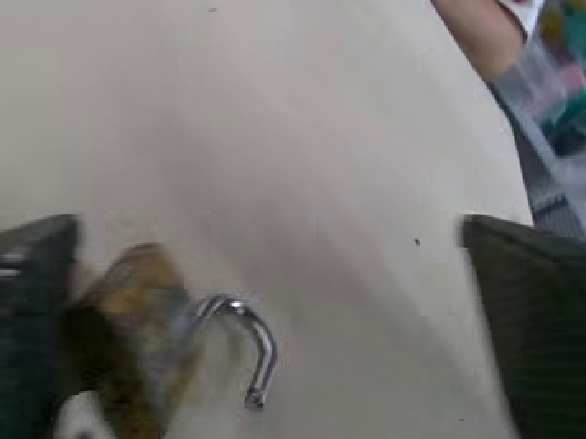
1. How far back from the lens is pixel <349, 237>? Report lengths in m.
I'd say 0.182 metres.
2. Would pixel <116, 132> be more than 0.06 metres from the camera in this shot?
Yep.
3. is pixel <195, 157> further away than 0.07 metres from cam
Yep.
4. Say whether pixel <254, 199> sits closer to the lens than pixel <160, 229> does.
Nope.
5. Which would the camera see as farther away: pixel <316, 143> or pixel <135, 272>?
That's pixel <316, 143>.
